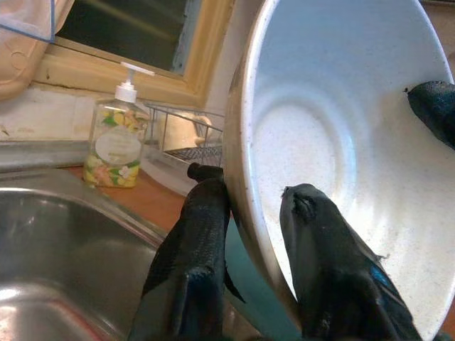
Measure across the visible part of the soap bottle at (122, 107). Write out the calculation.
Physical size ≈ 17.9 cm
Endpoints: (107, 186), (131, 65)
Size in pixels = √((131 - 107)² + (186 - 65)²) = 123 px
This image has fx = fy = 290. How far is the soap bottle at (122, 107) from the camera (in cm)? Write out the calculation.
Distance = focal length × physical size / size in pixels = 290 × 17.9 / 123 = 42.2 cm
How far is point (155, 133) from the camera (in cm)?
58.7
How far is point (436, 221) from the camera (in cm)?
16.6
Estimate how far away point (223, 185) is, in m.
0.093
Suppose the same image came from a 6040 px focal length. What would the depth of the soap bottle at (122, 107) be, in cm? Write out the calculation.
Distance = focal length × physical size / size in pixels = 6040 × 17.9 / 123 = 879.0 cm
